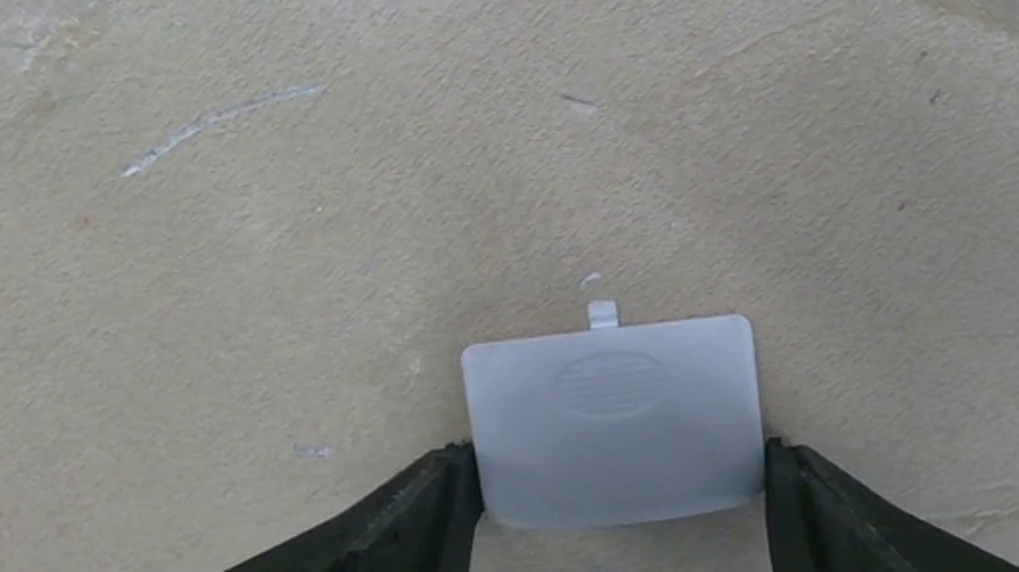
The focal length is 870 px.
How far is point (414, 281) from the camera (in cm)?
14.4
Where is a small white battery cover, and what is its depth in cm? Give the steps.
Location: (612, 406)
Edges: (473, 427), (757, 398)
Span in pixels = √((757 − 473)² + (427 − 398)²) = 285 px
Physical span ≈ 4.8 cm
Depth = focal length × physical span / span in pixels = 870 × 4.8 / 285 = 14.7 cm
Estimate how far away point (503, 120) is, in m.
0.137
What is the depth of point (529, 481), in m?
0.144
